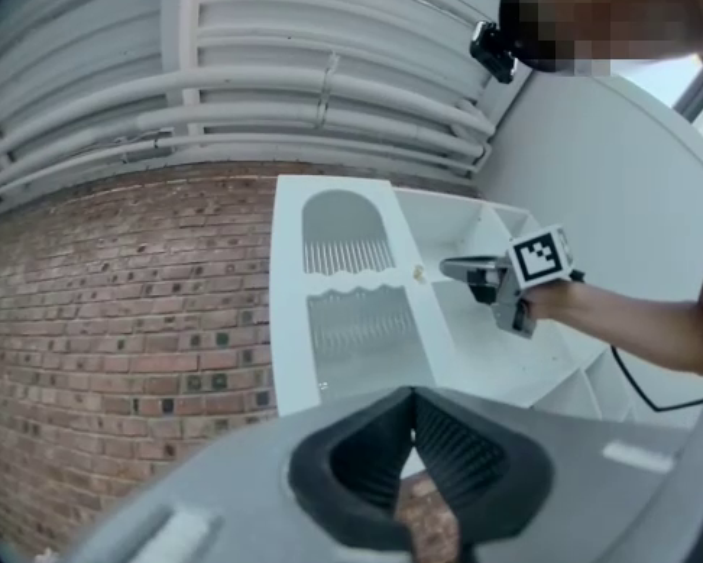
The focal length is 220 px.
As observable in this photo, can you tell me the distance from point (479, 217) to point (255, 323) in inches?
33.57

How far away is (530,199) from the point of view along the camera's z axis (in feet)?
3.264

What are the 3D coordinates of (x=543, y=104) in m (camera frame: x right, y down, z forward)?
(1.059, -1.074, 0.756)

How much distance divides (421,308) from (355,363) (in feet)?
0.525

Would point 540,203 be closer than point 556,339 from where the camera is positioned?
No

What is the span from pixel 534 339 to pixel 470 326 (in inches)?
8.45

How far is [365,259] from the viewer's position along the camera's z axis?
45.1 cm

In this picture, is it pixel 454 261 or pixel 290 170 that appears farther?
pixel 290 170

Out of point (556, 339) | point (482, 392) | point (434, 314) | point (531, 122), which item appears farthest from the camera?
point (531, 122)

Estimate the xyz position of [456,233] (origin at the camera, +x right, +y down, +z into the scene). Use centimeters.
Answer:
(41.9, -19.8, 80.4)

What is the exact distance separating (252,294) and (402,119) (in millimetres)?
1329

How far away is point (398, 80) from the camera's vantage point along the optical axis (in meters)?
1.021

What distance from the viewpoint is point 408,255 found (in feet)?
1.482

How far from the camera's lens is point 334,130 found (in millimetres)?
989

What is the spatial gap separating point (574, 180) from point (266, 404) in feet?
5.338

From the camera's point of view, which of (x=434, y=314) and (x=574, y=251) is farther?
(x=574, y=251)

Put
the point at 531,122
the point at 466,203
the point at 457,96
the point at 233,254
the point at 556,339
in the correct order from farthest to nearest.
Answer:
the point at 457,96
the point at 531,122
the point at 233,254
the point at 466,203
the point at 556,339

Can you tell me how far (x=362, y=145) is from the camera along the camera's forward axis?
1.043 metres

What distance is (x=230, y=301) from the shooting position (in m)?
0.667

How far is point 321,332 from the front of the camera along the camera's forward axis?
15.21 inches

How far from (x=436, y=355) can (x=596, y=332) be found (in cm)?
25.1

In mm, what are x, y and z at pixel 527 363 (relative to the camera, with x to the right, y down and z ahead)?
(554, 274, 535)

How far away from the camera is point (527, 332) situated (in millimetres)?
253
